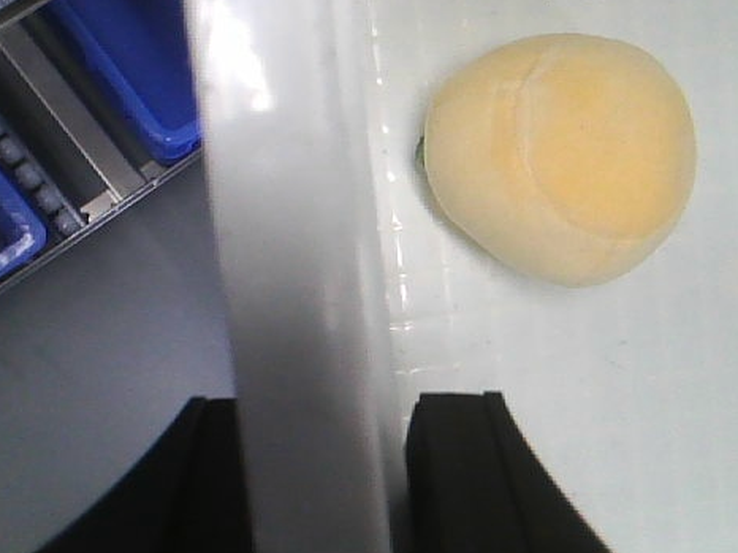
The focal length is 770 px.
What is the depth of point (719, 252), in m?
0.315
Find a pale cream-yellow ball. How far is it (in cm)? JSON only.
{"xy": [564, 156], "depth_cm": 24.7}
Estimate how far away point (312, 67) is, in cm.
7.2
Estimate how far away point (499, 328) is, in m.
0.298
